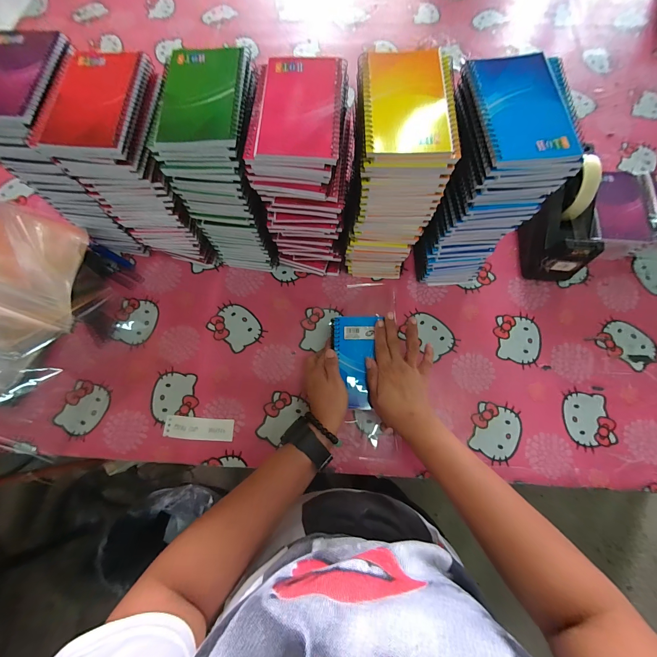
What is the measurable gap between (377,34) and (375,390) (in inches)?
32.12

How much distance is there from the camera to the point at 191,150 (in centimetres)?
29.9

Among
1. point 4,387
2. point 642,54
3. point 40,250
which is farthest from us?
point 642,54

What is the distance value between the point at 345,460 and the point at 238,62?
0.513 m

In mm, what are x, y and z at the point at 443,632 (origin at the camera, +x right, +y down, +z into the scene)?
(70, 186, 178)

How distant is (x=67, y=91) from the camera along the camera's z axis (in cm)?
31.0

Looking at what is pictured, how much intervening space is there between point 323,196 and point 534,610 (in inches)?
17.65

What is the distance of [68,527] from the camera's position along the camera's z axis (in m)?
1.086

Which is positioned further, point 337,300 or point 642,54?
point 642,54

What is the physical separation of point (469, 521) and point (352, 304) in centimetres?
32.9

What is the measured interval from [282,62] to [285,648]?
1.607ft

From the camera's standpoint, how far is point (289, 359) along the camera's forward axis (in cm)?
47.5

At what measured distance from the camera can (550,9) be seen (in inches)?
26.61

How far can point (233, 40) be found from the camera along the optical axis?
0.673 metres

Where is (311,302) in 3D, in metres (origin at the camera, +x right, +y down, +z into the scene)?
(-0.029, -0.045, 0.502)

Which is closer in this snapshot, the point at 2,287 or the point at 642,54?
the point at 2,287

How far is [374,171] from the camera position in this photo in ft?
0.959

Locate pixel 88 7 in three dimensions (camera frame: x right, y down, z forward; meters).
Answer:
(-0.586, -0.785, 0.713)

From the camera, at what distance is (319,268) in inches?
19.39

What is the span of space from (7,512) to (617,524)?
7.515 feet

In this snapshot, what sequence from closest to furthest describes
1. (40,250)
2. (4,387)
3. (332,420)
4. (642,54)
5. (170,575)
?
(170,575)
(332,420)
(4,387)
(40,250)
(642,54)

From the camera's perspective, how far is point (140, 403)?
1.520ft

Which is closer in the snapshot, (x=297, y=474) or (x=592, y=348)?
(x=297, y=474)
